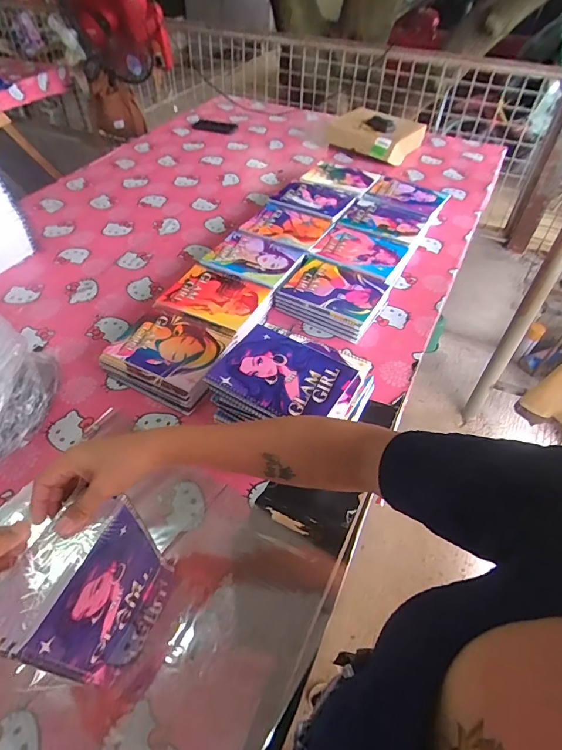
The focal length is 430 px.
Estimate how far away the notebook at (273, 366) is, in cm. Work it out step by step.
Endpoints: (223, 355), (331, 409)
True size ≈ 19.0 cm
Size in pixels = √((331 - 223)² + (409 - 355)²) = 121 px
Depth = focal length × true size / size in pixels = 430 × 19.0 / 121 = 67.5 cm
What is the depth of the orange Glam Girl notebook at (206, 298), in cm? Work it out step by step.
Endpoints: (156, 304), (270, 291)
True size ≈ 24.4 cm
Size in pixels = √((270 - 156)² + (304 - 291)²) = 115 px
Depth = focal length × true size / size in pixels = 430 × 24.4 / 115 = 91.2 cm
